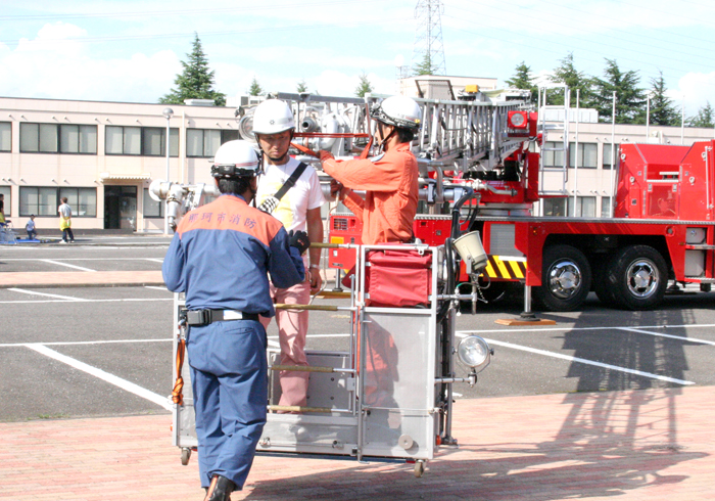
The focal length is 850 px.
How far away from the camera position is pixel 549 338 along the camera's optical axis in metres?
11.5

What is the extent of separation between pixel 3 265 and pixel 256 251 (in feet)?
60.9

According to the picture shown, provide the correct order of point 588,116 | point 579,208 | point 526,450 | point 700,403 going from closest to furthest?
point 526,450, point 700,403, point 588,116, point 579,208

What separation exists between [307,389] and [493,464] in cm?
148

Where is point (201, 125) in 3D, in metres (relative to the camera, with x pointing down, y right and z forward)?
(-7.03, -8.75, 47.69)

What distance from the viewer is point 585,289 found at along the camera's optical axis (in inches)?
568

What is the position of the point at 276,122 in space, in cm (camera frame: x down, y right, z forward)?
(-76, -48, 503)

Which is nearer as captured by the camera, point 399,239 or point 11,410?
point 399,239

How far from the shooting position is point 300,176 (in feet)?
17.0

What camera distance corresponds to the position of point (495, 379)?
8781mm

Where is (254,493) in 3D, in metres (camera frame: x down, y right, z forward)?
(1.44, -0.61, 5.05)

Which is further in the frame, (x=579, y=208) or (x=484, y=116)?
(x=579, y=208)

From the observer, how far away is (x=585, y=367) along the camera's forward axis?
9609 mm

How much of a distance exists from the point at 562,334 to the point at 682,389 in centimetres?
338

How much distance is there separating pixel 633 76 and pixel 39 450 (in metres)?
72.3

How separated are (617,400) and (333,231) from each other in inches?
299

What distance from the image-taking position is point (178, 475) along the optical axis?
5297 mm

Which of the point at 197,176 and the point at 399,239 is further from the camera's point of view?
the point at 197,176

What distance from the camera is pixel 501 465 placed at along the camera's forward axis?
5746mm

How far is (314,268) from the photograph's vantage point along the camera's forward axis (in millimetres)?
5285

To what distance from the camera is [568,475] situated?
5527mm

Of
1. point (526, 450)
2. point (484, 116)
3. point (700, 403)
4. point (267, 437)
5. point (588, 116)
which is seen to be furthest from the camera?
point (588, 116)

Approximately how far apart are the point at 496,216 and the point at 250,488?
32.3 ft
